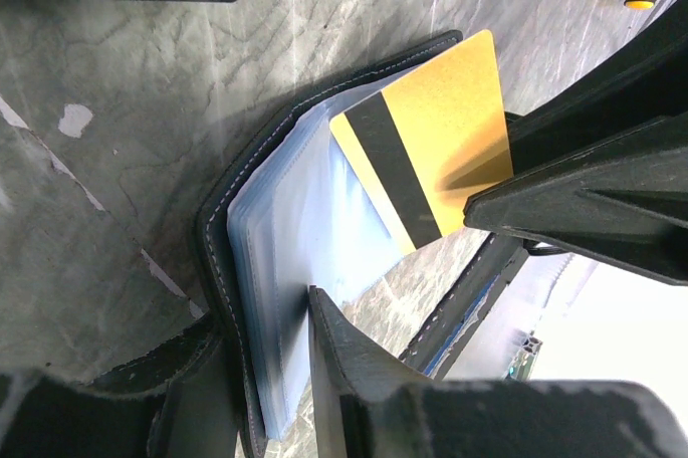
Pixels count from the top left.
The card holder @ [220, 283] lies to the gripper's left.
